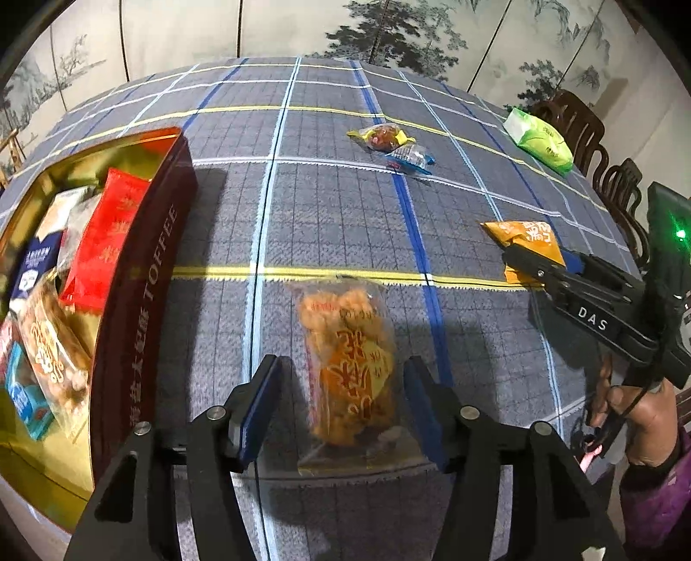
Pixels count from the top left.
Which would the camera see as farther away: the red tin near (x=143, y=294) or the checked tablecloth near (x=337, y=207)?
the checked tablecloth

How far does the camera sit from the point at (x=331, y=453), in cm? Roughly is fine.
~11 centimeters

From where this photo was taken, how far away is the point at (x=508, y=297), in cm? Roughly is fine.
~17 centimeters

